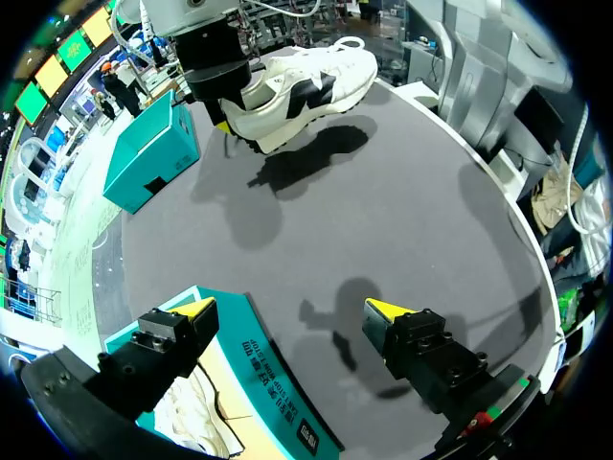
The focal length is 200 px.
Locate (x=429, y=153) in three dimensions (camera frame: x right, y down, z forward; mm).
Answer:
(298, -175, 376)

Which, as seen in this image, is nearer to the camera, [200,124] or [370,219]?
[370,219]

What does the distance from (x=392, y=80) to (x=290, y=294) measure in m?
2.422

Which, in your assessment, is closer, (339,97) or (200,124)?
(339,97)

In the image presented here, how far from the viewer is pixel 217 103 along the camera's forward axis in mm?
242

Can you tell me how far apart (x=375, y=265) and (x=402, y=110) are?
1.443ft

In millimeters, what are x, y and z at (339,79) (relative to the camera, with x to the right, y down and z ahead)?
(65, -248, 263)

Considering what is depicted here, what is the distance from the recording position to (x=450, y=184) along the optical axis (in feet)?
1.115

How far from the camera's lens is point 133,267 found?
0.412 meters

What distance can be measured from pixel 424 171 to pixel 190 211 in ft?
1.770

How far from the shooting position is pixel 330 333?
0.291 m

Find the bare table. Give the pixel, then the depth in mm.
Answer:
[383,221], 341 mm

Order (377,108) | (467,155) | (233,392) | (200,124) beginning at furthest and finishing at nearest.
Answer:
(200,124)
(377,108)
(467,155)
(233,392)

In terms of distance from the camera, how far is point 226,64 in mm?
141

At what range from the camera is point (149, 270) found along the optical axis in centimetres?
39.8

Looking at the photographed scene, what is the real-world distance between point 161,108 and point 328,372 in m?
0.959

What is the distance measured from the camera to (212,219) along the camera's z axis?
16.13 inches

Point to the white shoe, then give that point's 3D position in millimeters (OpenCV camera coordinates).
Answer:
(298, 86), at (-3, -211, 246)

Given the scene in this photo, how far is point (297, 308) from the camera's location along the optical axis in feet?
1.036
